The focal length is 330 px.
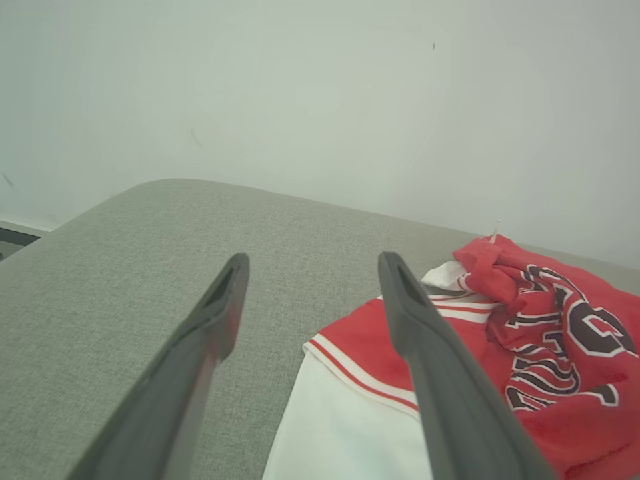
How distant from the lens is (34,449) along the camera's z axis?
0.16 m

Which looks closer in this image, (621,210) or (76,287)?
(76,287)

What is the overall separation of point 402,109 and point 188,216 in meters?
0.42

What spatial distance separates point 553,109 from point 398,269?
0.64 metres

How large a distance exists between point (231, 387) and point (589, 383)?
0.24 metres

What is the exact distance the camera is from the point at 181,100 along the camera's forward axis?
0.62 m

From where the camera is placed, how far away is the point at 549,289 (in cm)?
26.1

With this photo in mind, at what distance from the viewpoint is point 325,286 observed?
30.0 centimetres

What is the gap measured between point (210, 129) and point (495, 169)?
0.55 meters

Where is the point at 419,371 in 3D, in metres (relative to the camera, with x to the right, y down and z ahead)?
(0.024, 0.031, 0.076)

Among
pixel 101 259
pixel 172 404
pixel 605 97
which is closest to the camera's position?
pixel 172 404

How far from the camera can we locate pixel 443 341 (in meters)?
0.07

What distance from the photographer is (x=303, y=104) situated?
23.67 inches

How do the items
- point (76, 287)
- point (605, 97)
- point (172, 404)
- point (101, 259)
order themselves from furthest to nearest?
1. point (605, 97)
2. point (101, 259)
3. point (76, 287)
4. point (172, 404)

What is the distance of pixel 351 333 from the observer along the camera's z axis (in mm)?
244

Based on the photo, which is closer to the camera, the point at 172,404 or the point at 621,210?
the point at 172,404

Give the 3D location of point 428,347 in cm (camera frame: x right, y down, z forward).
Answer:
(2.5, 2.5, 7.6)

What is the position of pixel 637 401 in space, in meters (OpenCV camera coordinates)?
(0.191, 0.097, 0.187)

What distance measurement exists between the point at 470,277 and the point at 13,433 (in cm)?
33.0

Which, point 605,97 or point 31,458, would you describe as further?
point 605,97

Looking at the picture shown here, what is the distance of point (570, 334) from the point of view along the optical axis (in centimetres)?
23.6

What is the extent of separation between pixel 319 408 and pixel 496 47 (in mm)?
609

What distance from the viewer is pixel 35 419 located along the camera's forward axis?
16.8cm
